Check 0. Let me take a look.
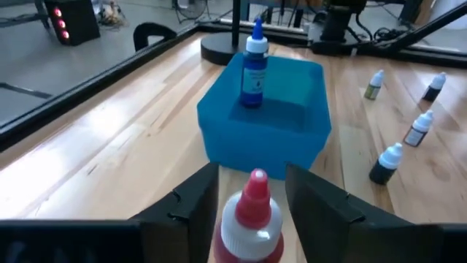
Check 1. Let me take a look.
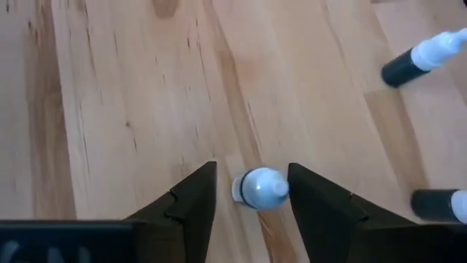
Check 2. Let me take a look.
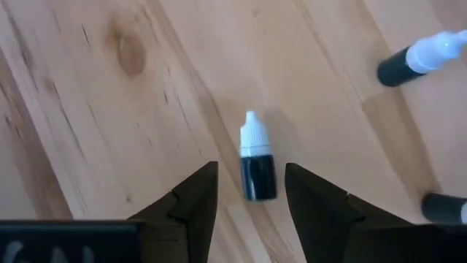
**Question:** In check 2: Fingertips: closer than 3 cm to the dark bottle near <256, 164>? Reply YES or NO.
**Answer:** YES

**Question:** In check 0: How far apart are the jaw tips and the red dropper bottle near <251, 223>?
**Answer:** 2.2 cm

